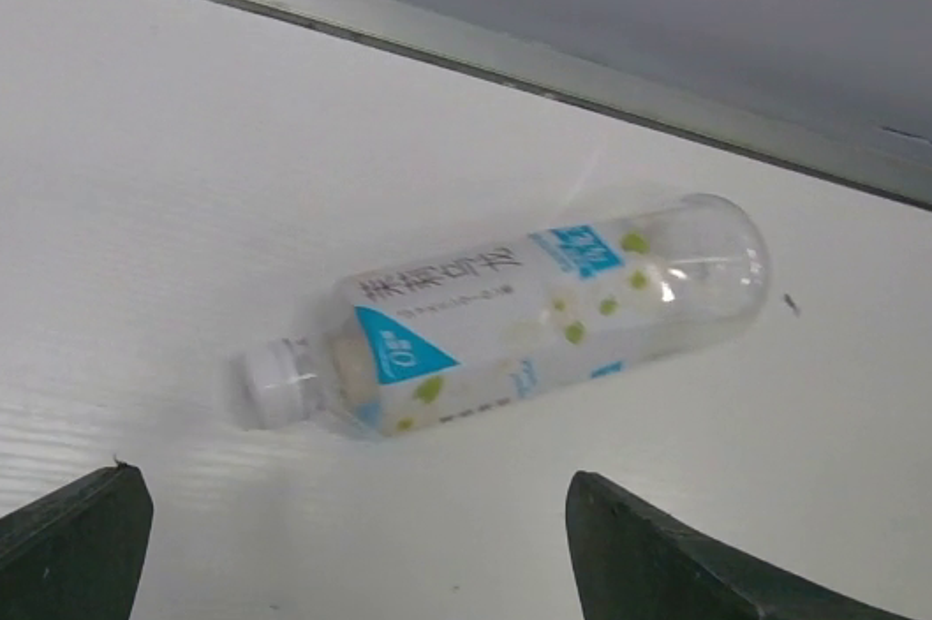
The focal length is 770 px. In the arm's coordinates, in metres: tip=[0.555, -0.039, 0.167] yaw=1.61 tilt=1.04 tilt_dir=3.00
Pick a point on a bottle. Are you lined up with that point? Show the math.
Bottle: at (469, 328)
Where the gripper would land if lowered vertically: (257, 487)
Offset right in the image ≈ 0.064 m
Offset up in the image ≈ 0.055 m
Image right, in the arm's axes = (cos(yaw), sin(yaw)) = (cos(1.61), sin(1.61)) = (-0.039, 0.999)
Image up, in the arm's axes = (-sin(yaw), cos(yaw)) = (-0.999, -0.039)
Move = offset right · image right + offset up · image up = 0.064 · (-0.039, 0.999) + 0.055 · (-0.999, -0.039) = (-0.057, 0.062) m
Goal = tip + move = (0.555, -0.039) + (-0.057, 0.062) = (0.498, 0.023) m
Length of the move = √((-0.057)² + 0.062²) = 0.084 m
Lined up (within 0.02 m)? 0.084 ≥ 0.02, so no
